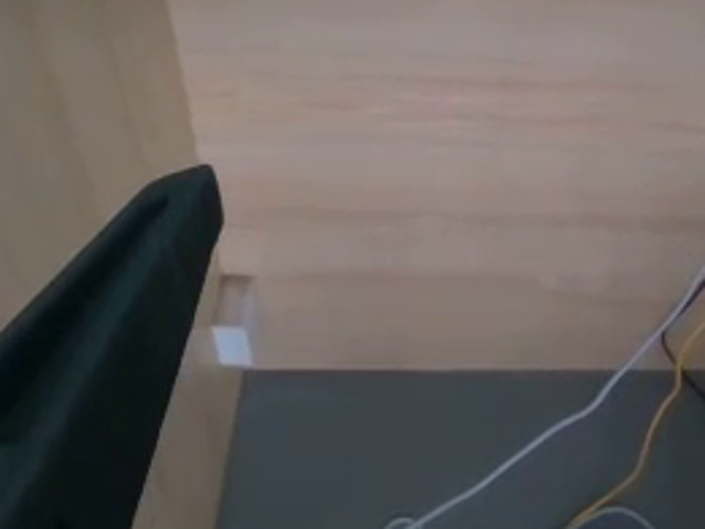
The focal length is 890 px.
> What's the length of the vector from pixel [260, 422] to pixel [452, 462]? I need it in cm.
26.5 cm.
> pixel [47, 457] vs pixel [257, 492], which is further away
Pixel [257, 492].
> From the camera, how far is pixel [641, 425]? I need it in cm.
120.5 cm.
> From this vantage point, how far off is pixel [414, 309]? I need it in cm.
117.9 cm.
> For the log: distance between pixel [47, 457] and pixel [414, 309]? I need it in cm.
109.8 cm.
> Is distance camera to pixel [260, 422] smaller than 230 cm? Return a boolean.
True
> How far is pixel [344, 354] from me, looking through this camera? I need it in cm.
126.1 cm.
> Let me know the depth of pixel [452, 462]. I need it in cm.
119.8 cm.
